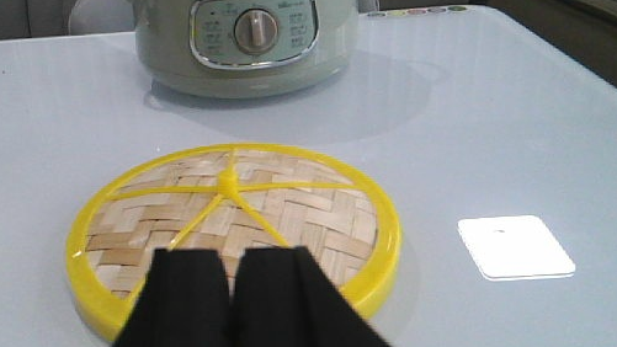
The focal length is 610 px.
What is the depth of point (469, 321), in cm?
34.1
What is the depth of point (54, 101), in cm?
67.0
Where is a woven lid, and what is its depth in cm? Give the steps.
Position in the image: (241, 219)
Edge pixels: (65, 251), (399, 222)
Size in the image = sqrt((399 - 65)**2 + (251 - 222)**2) = 335 px
Actual size ~ 21.7 cm
Distance = focal length * actual size / size in the image = 610 * 21.7 / 335 = 39.5 cm
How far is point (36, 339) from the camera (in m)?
0.355
